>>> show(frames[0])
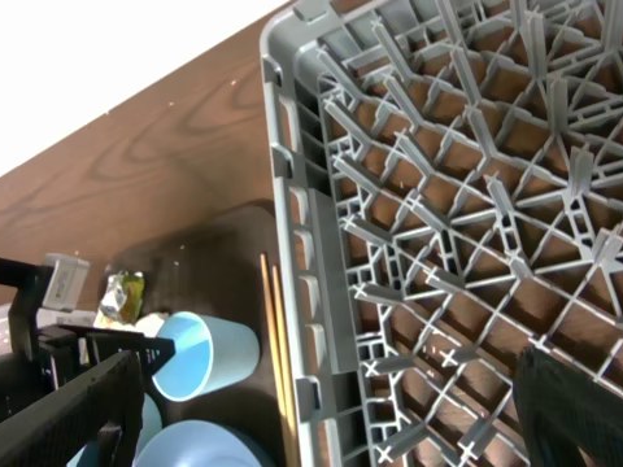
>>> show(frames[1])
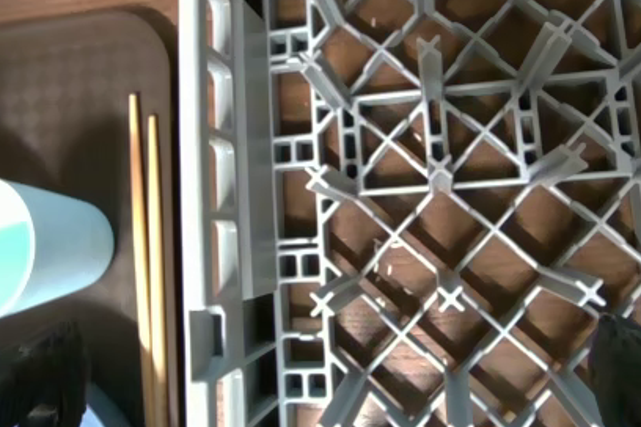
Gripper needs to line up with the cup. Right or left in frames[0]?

Left.

